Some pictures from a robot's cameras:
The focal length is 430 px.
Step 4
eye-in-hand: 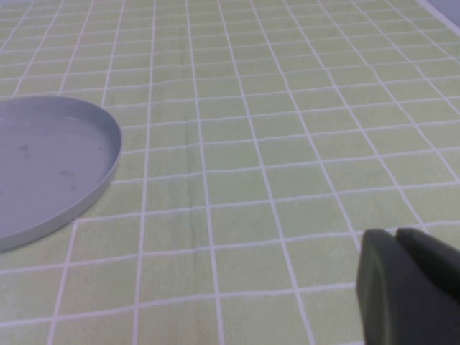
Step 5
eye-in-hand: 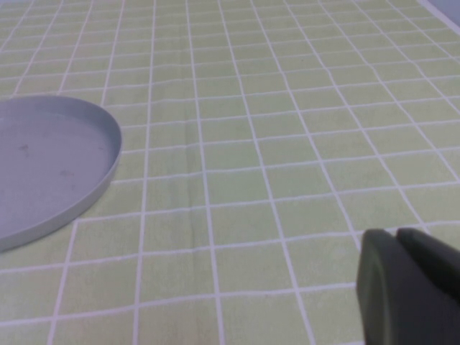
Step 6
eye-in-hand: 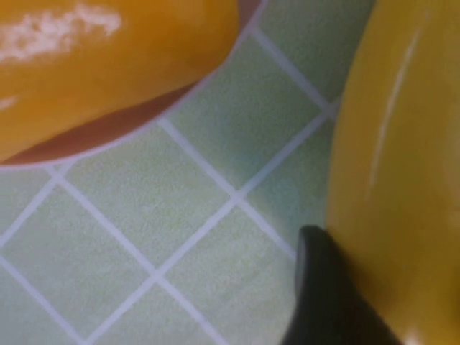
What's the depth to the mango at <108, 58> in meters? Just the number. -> 0.099
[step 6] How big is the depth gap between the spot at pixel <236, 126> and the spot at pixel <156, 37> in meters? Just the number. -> 0.046
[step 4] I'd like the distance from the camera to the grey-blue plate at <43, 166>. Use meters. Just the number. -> 0.382
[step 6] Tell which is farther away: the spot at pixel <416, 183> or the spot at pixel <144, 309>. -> spot at pixel <144, 309>
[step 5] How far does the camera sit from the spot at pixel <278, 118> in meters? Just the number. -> 0.433
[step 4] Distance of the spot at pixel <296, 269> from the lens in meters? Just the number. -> 0.294
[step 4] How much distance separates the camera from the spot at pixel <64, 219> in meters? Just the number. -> 0.324
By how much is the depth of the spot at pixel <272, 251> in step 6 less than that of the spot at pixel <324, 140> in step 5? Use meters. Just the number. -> 0.250
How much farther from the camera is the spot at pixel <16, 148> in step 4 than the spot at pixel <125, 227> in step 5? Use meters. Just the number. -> 0.075
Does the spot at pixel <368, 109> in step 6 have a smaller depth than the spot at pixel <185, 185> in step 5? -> Yes.
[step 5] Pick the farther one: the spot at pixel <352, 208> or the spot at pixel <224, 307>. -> spot at pixel <352, 208>
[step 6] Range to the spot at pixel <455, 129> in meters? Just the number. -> 0.094
